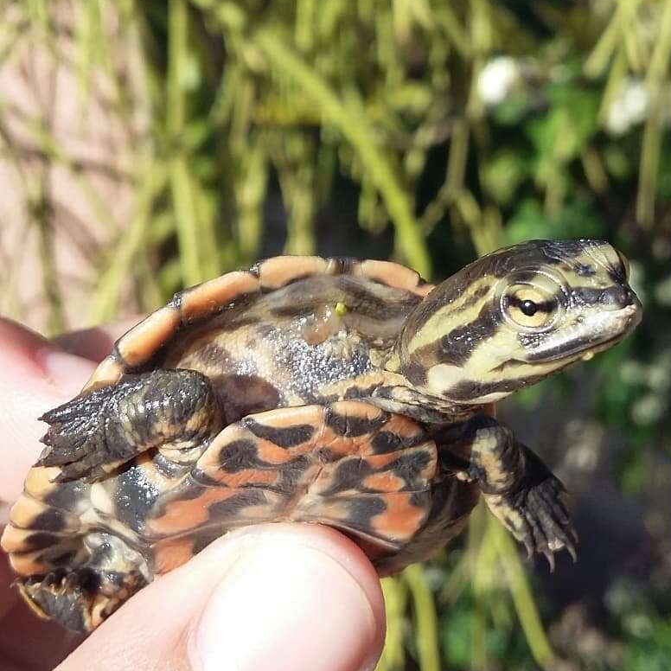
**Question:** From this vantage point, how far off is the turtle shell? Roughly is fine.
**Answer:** It's about 4 in away.

